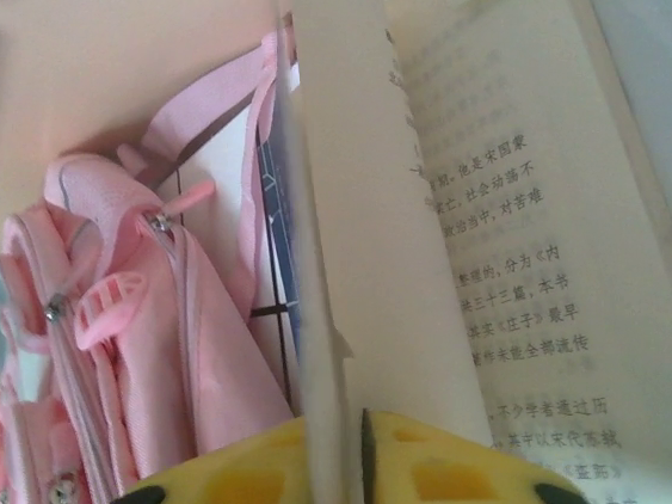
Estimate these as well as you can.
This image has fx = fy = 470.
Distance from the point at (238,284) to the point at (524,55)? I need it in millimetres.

161 millimetres

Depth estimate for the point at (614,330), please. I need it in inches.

3.9 inches

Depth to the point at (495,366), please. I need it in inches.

4.7 inches

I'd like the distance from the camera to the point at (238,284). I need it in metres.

0.229 metres

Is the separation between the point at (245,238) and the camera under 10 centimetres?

no

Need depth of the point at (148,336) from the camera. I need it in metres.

0.199 metres

